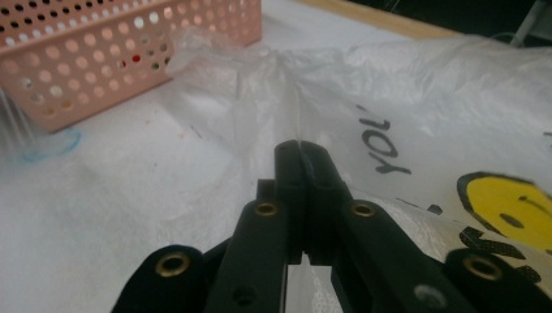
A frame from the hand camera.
| the thin bag at pixel x=417, y=84 distance from viewpoint | 0.271 meters |
| the spot at x=426, y=171 depth estimate | 0.209 meters |
| the spot at x=249, y=171 to the thin bag at pixel x=417, y=84 dist | 0.184 meters |
| depth to the spot at x=249, y=171 | 0.217 meters |
| the spot at x=380, y=232 / the spot at x=380, y=185 distance | 0.151 meters |
